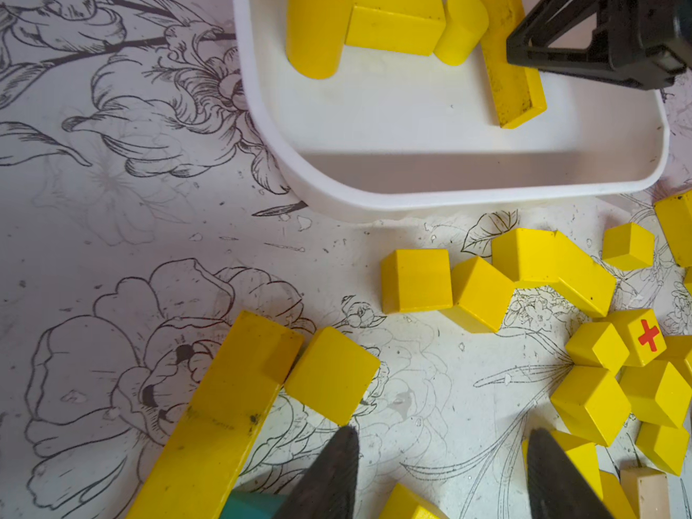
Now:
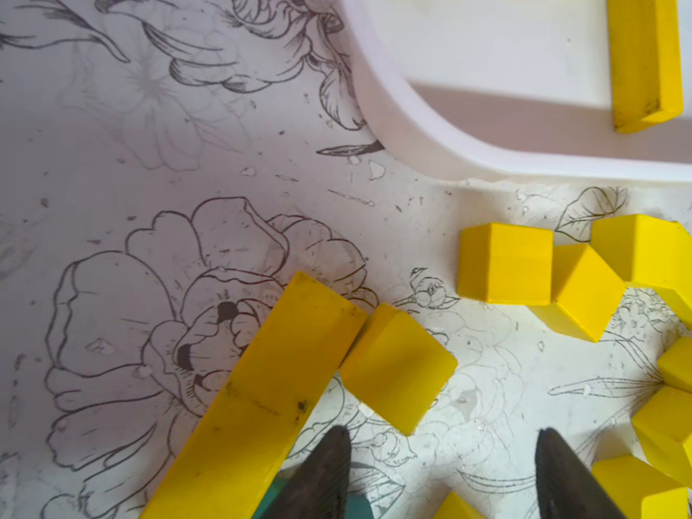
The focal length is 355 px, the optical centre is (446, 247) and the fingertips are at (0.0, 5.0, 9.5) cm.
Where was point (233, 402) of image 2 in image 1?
[193, 423]
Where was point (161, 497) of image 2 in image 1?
[134, 514]
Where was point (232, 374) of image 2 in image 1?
[191, 402]
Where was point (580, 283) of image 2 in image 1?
[475, 287]
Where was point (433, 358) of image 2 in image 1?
[359, 363]
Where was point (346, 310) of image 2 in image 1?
[286, 334]
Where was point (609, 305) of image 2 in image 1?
[503, 301]
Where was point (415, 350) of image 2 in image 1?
[344, 359]
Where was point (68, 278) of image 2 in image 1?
[43, 343]
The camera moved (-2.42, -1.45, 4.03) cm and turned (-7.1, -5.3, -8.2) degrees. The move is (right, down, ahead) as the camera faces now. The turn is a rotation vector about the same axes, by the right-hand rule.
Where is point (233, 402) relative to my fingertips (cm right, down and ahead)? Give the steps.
Same point in image 1: (193, 423)
Lens distortion: small
Without the rotation = (193, 423) rotated by (7.1, 5.3, 8.2) degrees = (232, 332)
Disparity in y = 332 - 402 = -70 px
Pixels from centre = 332 - 247 = 85 px
Depth = (focal length × move down - pixels from centre × move ahead) / disparity = (355 × (-1.45) - 85 × 4.03) / (-70) = (-514.75 - 342.55) / (-70) = -857.3 / (-70) = 12.2 cm
Right of the camera ≈ -7.3 cm
Down from the camera ≈ 5.0 cm
Offset = (right, down, depth) - fingertips = (-7.3, 5.0, 12.2) - (0.0, 5.0, 9.5) = (-7.3, 0.0, 2.7) cm
Would the fingertips close on that exact spot? no
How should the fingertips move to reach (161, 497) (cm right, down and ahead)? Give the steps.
Same point in image 1: (134, 514)
Lens distortion: small
Without the rotation = (134, 514) rotated by (7.1, 5.3, 8.2) degrees = (180, 398)
Disparity in y = 398 - 497 = -99 px
Pixels from centre = 398 - 247 = 151 px
Depth = (focal length × move down - pixels from centre × move ahead) / disparity = (355 × (-1.45) - 151 × 4.03) / (-99) = (-514.75 - 608.53) / (-99) = -1123.28 / (-99) = 11.3 cm
Right of the camera ≈ -9.1 cm
Down from the camera ≈ 7.5 cm
Offset = (right, down, depth) - fingertips = (-9.1, 7.5, 11.3) - (0.0, 5.0, 9.5) = (-9.1, 2.5, 1.8) cm
Would the fingertips close on that exact spot? no
